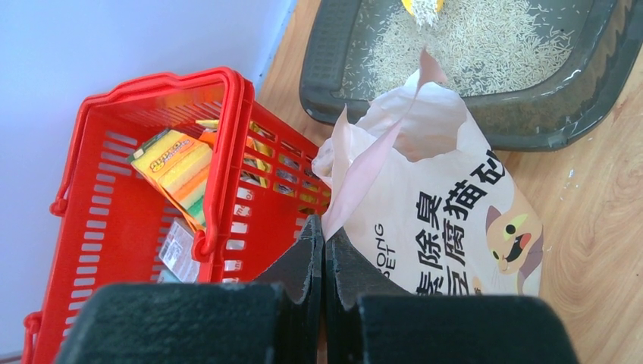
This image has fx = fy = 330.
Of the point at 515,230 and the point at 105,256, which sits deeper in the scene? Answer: the point at 105,256
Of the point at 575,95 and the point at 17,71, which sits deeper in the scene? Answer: the point at 17,71
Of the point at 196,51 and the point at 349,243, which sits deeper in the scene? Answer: the point at 196,51
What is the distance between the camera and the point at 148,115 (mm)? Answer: 420 millimetres
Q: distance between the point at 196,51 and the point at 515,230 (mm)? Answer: 519 millimetres
